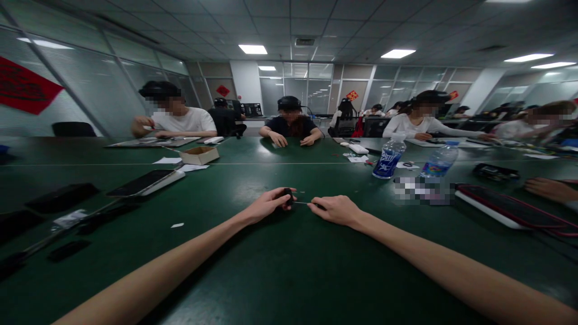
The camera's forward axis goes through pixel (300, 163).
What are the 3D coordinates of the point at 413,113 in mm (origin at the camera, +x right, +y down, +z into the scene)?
(1026, -604, 1269)

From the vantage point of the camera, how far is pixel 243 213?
0.953ft

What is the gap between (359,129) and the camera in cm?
238.8

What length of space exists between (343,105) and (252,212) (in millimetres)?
2734

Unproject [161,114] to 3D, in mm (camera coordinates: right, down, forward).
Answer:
(-1269, -590, 1278)

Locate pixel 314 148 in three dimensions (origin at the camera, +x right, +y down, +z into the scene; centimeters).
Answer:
(9.7, -12.8, 93.6)

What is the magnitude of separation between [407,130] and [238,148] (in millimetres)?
1544

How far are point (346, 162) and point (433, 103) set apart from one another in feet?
4.033

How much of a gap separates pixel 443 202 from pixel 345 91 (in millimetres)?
6710

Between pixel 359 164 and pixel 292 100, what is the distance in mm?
794

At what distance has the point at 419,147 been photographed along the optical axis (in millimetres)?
1027

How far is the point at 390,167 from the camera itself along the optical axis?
517 mm

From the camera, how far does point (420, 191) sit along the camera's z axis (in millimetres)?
595

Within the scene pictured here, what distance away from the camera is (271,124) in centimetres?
119.4

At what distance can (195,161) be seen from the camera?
627 mm

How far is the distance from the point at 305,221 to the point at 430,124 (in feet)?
5.710

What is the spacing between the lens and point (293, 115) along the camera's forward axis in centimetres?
112.9

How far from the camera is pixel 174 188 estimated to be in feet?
1.613
